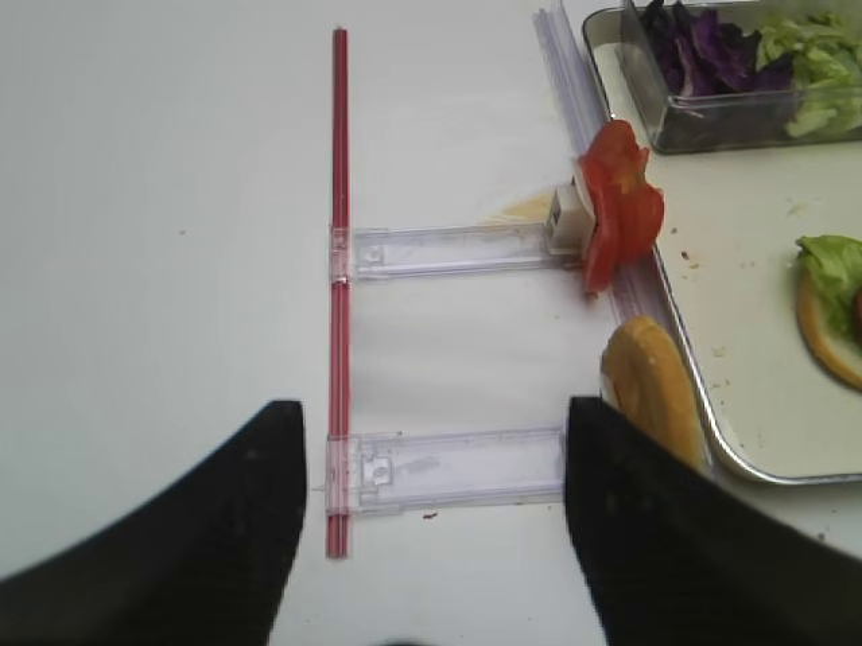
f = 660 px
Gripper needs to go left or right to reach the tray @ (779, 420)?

right

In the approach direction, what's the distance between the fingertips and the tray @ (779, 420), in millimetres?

136 millimeters

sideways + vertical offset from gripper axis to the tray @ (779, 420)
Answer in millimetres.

right: 146 millimeters and down: 82 millimeters

